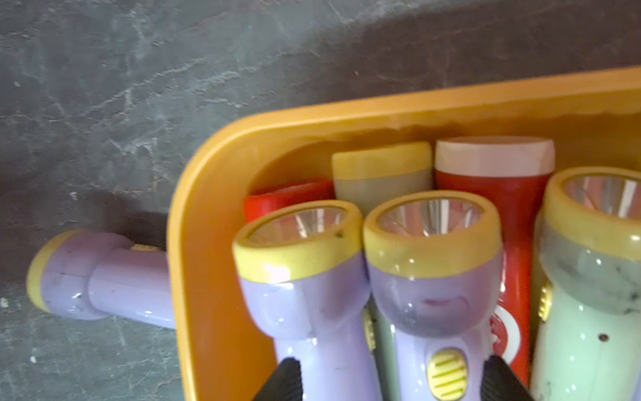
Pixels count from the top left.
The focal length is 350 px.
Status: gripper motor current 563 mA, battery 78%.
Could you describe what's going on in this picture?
An orange-yellow bin sits on a dark, marbled surface and holds several upright flashlights in purple, red and pale green. Another purple flashlight lies on its side outside the bin. Dark fingertips, likely the gripper's, show at the bottom edge.
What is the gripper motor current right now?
563 mA
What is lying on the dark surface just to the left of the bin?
A purple flashlight with a yellow rim is lying beside the bin.
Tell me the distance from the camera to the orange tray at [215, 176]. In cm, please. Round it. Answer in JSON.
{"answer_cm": 16}
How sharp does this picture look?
Somewhat soft and blurry
